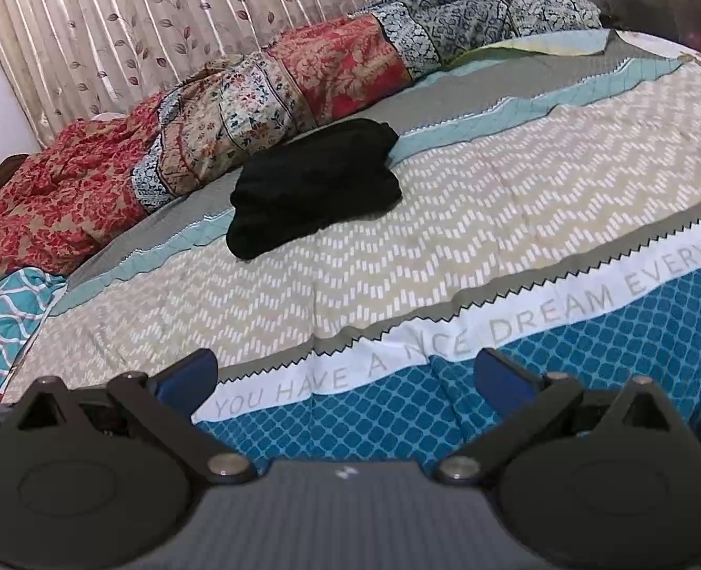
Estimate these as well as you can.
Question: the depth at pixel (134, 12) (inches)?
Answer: Roughly 38.3 in.

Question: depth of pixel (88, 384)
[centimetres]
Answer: The camera is 40.2 cm from pixel (88, 384).

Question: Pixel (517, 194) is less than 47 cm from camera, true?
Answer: Yes.

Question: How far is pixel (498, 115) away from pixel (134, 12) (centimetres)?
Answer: It comes to 129.4 cm.

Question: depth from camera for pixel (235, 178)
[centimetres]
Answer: Estimated at 72.0 cm.

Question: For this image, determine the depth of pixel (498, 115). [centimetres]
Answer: That's 48.3 cm.

